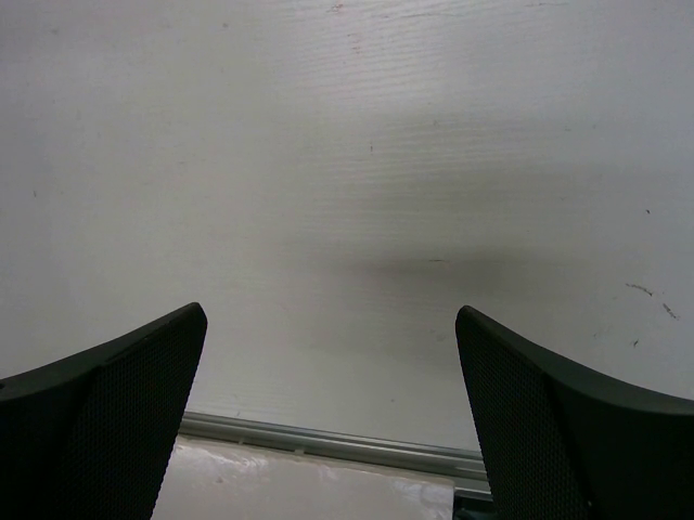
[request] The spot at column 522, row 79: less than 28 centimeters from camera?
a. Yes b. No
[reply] a
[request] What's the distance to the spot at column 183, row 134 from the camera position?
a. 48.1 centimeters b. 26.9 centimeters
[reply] b
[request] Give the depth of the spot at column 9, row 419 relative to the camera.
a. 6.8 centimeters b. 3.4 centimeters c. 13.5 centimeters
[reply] a
